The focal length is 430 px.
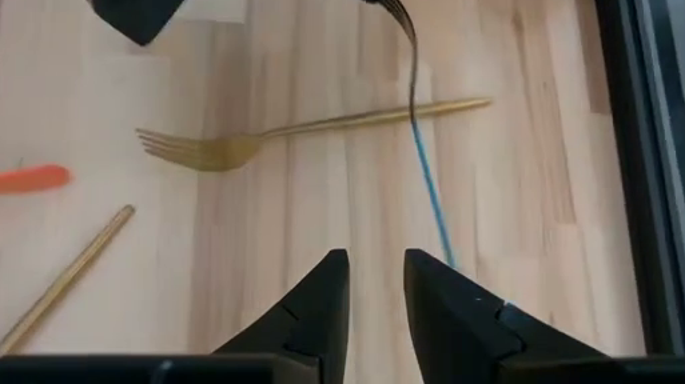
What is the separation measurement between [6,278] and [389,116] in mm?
225

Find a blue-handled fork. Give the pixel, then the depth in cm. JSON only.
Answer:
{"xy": [429, 188], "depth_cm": 26.5}

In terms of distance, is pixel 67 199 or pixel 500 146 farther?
pixel 500 146

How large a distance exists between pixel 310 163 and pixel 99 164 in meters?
0.116

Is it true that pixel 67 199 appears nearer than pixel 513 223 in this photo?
Yes

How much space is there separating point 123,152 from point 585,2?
1.086 feet

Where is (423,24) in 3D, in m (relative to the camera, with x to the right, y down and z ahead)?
(0.054, -0.112, 0.288)

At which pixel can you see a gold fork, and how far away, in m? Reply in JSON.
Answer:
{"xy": [305, 126], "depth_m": 0.258}

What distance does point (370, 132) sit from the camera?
0.266 meters

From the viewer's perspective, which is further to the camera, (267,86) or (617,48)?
(617,48)

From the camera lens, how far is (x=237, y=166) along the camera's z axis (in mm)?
247

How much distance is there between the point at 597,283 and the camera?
27.2 centimetres

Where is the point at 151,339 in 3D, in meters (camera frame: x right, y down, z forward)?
(-0.099, 0.076, 0.222)

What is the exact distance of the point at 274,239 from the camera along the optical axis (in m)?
0.243

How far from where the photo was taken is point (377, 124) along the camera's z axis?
0.268 meters

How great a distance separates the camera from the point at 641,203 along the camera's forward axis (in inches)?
10.88

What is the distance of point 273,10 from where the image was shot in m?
0.272

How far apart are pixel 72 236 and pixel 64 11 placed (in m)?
0.133

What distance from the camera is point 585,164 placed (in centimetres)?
28.8
